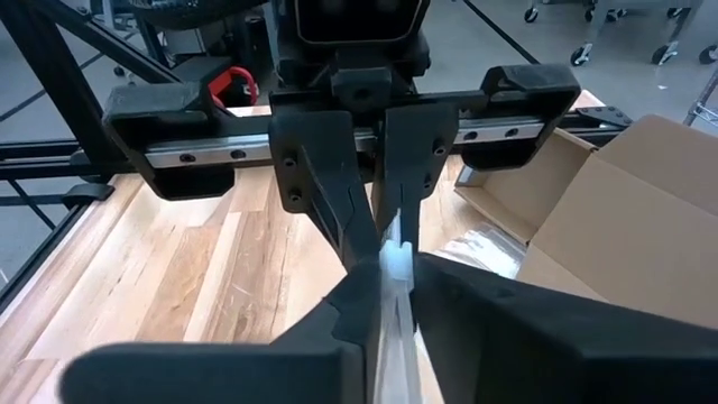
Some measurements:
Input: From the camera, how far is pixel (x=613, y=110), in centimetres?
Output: Close to 54.6 centimetres.
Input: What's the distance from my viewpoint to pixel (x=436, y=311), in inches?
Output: It's 3.2 inches away.
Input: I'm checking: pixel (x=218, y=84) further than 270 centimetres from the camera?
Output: No.
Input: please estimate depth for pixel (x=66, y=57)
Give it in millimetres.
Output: I'd say 411 millimetres.
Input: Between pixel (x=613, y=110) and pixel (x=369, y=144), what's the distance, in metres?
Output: roughly 0.557 metres
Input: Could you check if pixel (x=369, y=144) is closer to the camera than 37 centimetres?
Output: Yes.
